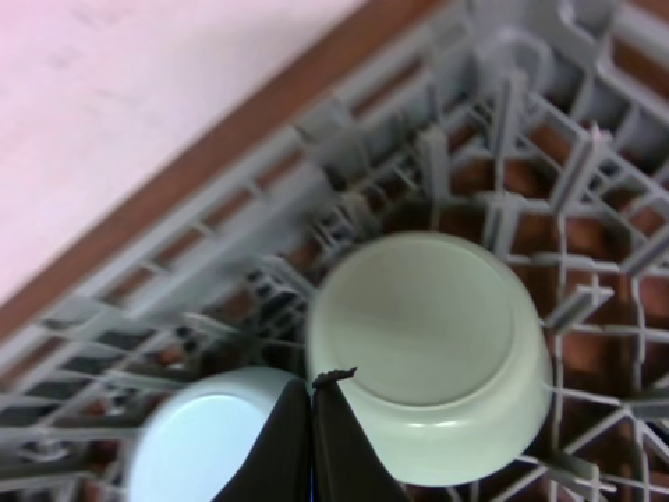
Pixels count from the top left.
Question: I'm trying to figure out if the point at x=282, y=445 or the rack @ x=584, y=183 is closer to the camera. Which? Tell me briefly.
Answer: Closer: the point at x=282, y=445

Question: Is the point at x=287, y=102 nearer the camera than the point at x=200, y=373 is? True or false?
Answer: false

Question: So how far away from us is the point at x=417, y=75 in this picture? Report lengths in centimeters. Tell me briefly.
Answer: It's 28.7 cm away.

